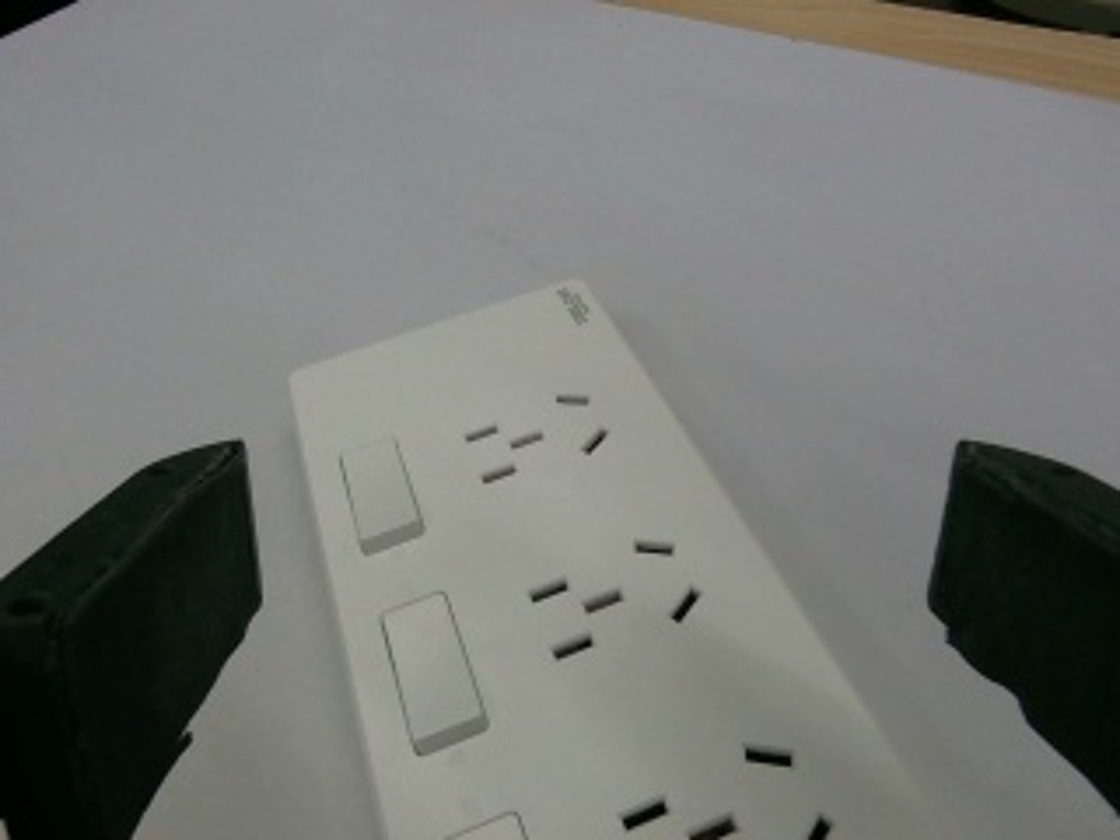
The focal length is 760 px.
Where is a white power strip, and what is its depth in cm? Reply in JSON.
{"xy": [603, 694], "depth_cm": 13.7}
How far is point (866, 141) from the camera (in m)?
0.277
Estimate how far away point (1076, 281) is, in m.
0.222
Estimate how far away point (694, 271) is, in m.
0.243
